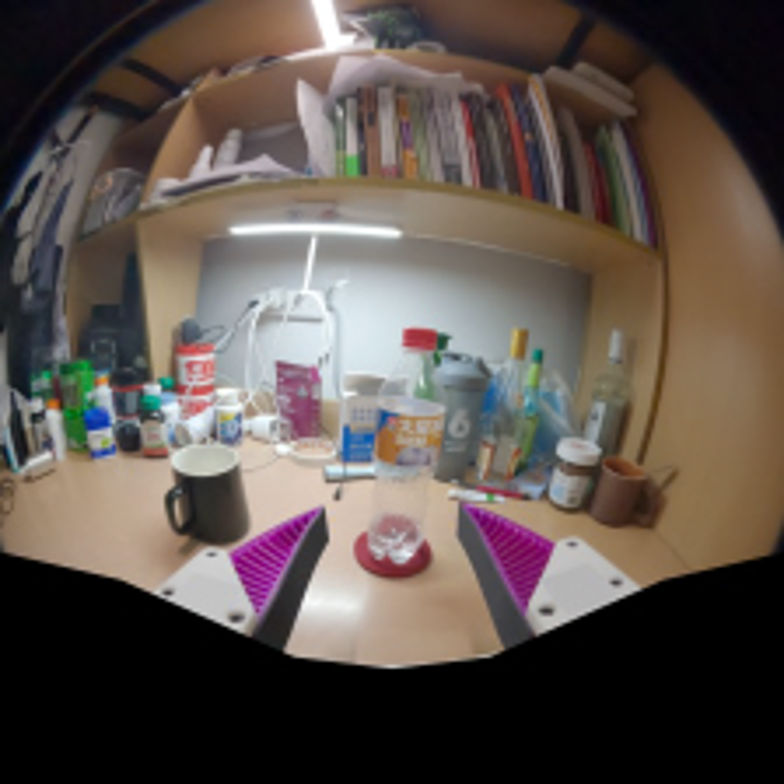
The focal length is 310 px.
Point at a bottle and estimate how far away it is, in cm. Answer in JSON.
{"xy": [411, 432], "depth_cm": 21.4}
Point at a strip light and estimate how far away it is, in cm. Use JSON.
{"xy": [348, 229], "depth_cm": 46.7}
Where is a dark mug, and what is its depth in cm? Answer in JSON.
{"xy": [208, 488], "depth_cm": 27.5}
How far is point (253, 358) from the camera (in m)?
0.785
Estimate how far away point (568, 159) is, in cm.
33.8
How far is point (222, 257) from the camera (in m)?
0.739
